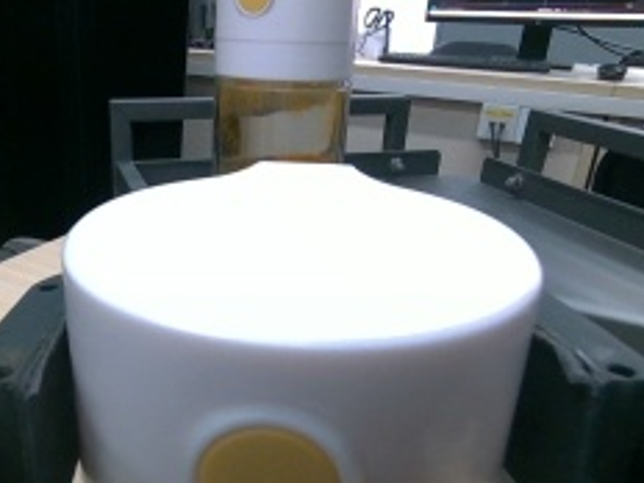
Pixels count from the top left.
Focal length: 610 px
- Pick the nearer of pixel column 70, row 51 and pixel column 62, row 353. Return JSON.
- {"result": "pixel column 62, row 353"}
- How far is pixel column 142, row 87 from where the picture was taken? Use mm. Return JSON.
- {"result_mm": 1543}
- How far do you reckon pixel column 56, row 453 is from pixel column 62, row 353? Use mm. Return JSON.
- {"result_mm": 13}
- For this image, determine the depth of pixel column 79, row 165. Use mm. Return JSON.
- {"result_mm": 1633}
- How far is pixel column 625, row 481 from me, looking through this camera? Use mm. Return JSON.
- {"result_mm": 79}
- Now find how far pixel column 142, row 87 is from pixel column 625, row 481. Use mm. Return JSON.
- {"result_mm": 1608}
- For this image, determine the depth of pixel column 290, row 273. Use mm. Return JSON.
- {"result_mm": 71}
